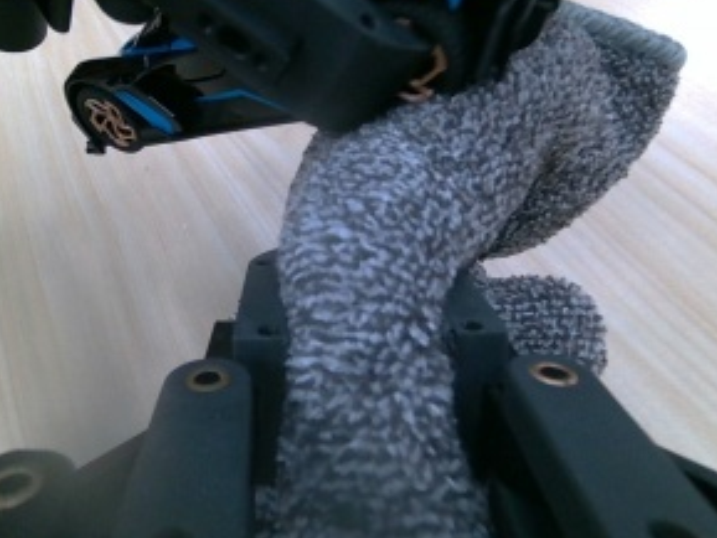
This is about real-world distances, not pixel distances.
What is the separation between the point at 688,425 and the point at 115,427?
191 mm

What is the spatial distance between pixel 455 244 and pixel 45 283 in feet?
0.71

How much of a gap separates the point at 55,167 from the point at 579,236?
0.26 metres

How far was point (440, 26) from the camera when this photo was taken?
0.08 meters

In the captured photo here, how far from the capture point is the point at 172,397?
0.06 meters

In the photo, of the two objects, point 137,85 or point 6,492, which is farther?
point 137,85

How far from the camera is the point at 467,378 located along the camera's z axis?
0.252 feet

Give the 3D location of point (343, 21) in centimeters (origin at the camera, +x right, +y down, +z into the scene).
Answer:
(-0.2, -3.7, 7.9)

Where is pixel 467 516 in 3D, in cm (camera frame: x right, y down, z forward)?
(1.3, 2.9, 6.6)

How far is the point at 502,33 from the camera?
0.294 ft

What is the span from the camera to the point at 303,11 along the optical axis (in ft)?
0.26

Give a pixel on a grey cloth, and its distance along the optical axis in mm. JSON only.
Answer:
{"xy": [395, 335], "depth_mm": 70}

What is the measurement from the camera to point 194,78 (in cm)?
12.4

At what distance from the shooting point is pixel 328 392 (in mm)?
67

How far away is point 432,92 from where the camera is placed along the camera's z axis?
81 mm

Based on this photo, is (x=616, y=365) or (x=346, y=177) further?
(x=616, y=365)

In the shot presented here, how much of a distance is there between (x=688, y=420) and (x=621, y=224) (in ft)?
0.25

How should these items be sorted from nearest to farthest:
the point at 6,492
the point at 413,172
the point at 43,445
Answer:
the point at 6,492 < the point at 413,172 < the point at 43,445
